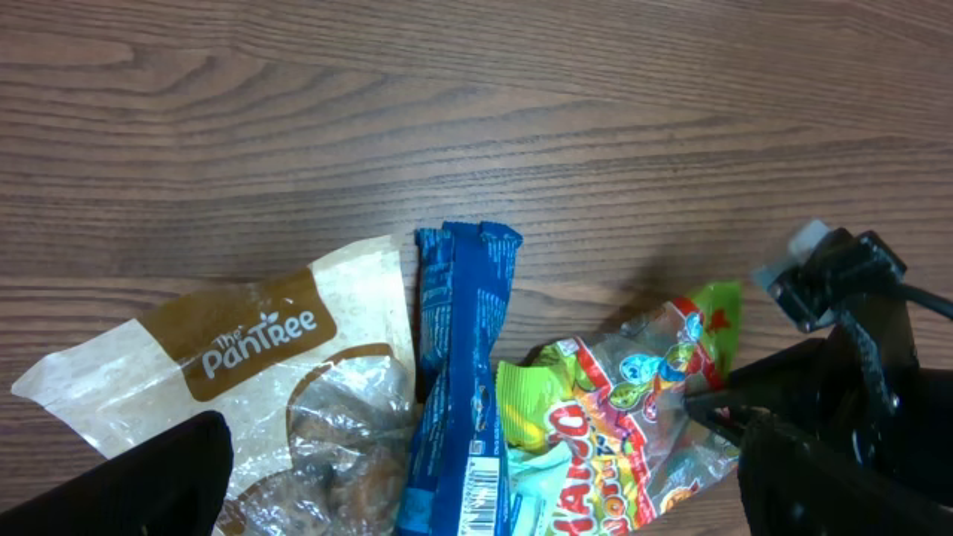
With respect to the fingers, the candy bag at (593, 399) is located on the right.
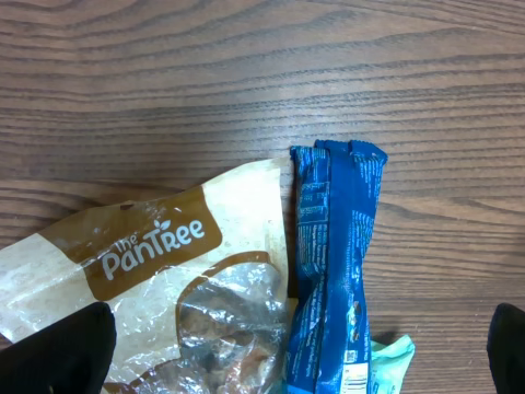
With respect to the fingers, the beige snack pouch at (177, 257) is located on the left.
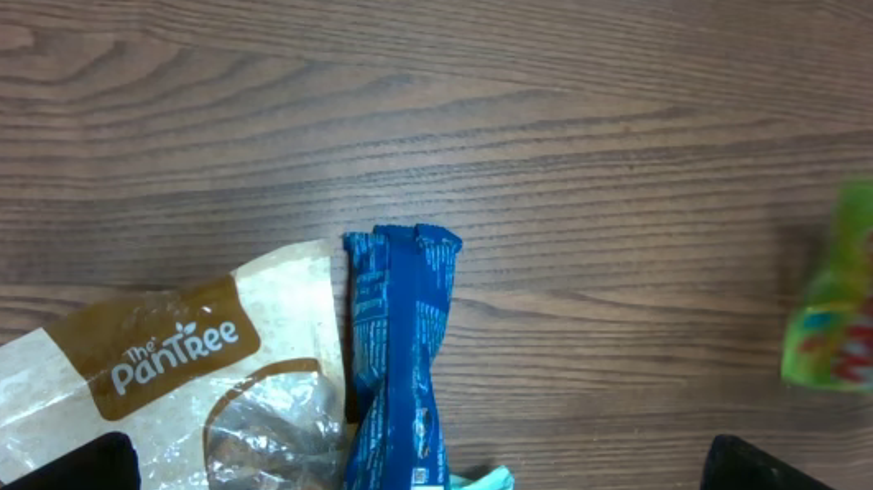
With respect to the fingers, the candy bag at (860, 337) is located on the right.
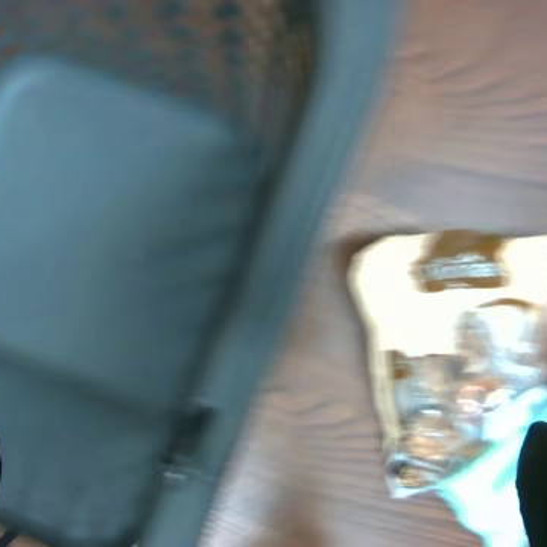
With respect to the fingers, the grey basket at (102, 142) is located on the left.
